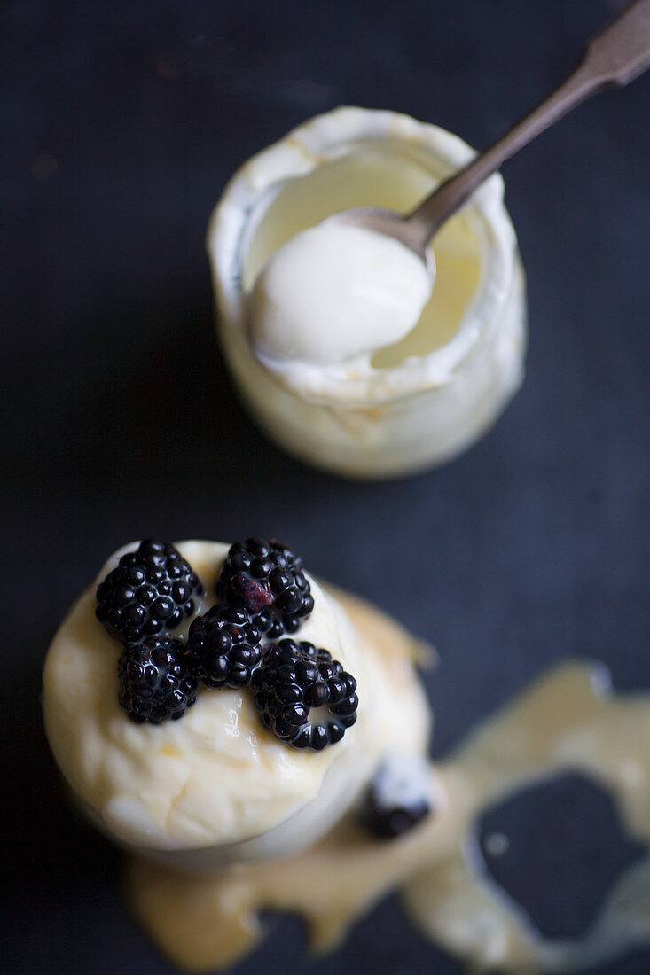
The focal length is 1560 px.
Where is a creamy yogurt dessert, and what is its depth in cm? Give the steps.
Pixel: (213, 703)
Edge pixels: (46, 674), (426, 738)
Apparent span = √((426 − 46)² + (738 − 674)²) = 385 px
True span ≈ 7.4 cm
Depth = focal length × true span ÷ apparent span = 1560 × 7.4 ÷ 385 = 30.0 cm
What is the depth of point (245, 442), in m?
0.39
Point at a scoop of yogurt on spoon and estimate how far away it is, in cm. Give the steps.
Pixel: (336, 295)
Edge pixels: (250, 323), (426, 266)
Apparent span = √((426 − 250)² + (323 − 266)²) = 185 px
True span ≈ 3.8 cm
Depth = focal length × true span ÷ apparent span = 1560 × 3.8 ÷ 185 = 32.0 cm
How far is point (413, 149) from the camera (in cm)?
33.6
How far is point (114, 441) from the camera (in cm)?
38.4
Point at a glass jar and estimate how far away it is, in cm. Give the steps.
Pixel: (448, 332)
Edge pixels: (322, 116), (425, 467)
Apparent span = √((425 − 322)² + (467 − 116)²) = 366 px
True span ≈ 8.0 cm
Depth = focal length × true span ÷ apparent span = 1560 × 8.0 ÷ 366 = 34.1 cm
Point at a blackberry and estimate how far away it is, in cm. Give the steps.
Pixel: (147, 593)
Edge pixels: (105, 627), (186, 562)
Apparent span = √((186 − 105)² + (627 − 562)²) = 104 px
True span ≈ 2.0 cm
Depth = focal length × true span ÷ apparent span = 1560 × 2.0 ÷ 104 = 30.0 cm
